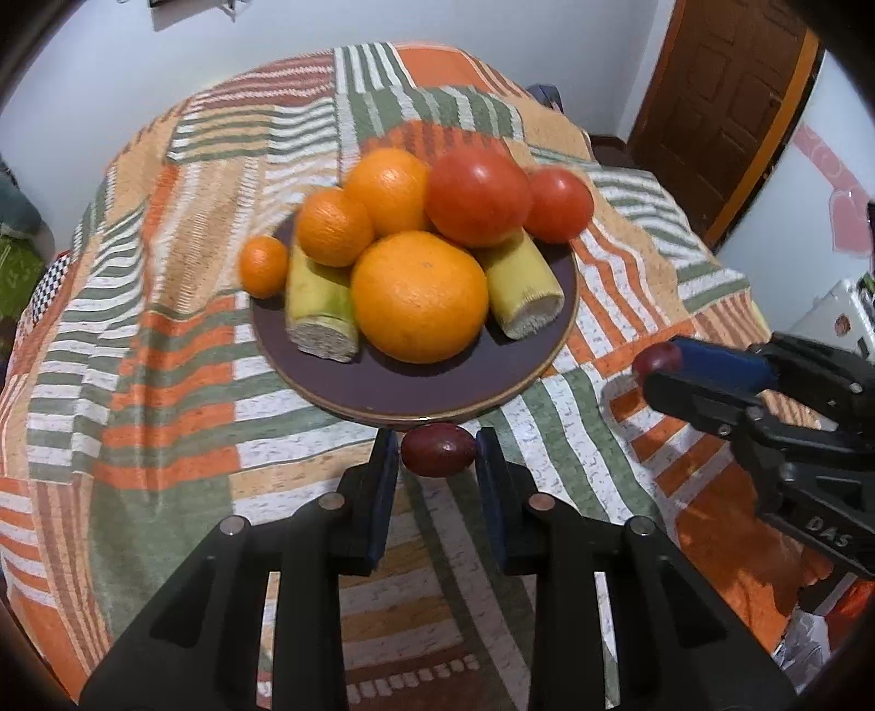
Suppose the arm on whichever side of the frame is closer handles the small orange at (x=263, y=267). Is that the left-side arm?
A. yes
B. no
A
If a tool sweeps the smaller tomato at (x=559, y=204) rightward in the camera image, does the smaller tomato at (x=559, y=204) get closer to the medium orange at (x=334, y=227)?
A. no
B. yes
A
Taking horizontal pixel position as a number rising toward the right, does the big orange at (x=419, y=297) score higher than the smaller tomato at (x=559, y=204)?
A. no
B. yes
A
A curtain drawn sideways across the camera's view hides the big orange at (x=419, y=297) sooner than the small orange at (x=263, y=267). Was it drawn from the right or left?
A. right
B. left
A
